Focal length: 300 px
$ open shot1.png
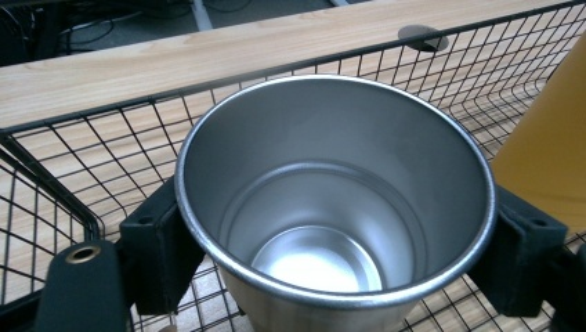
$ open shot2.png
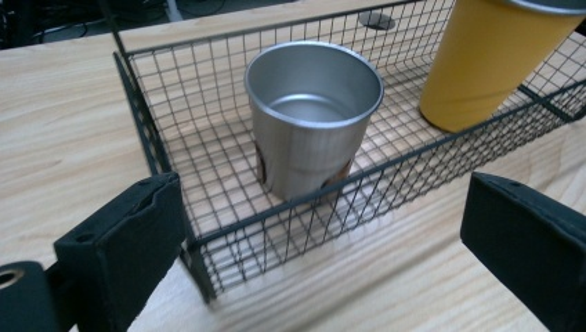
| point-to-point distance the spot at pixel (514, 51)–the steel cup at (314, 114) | 13.9 cm |
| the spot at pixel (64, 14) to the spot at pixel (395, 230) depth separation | 135.6 cm |
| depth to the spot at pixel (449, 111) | 25.2 cm |
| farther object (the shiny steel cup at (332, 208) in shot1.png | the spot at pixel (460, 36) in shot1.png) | the spot at pixel (460, 36) in shot1.png |
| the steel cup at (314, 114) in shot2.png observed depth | 21.8 cm |
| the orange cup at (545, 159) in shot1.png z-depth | 14.3 cm |
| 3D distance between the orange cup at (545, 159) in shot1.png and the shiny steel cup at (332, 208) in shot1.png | 10.8 cm |
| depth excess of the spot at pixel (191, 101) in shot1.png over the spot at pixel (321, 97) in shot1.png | 14.0 cm |
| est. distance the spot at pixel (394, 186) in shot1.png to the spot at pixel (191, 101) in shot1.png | 18.4 cm |
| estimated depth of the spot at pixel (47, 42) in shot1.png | 124.5 cm |
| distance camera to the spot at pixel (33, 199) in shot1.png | 18.0 cm |
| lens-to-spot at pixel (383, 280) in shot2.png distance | 18.7 cm |
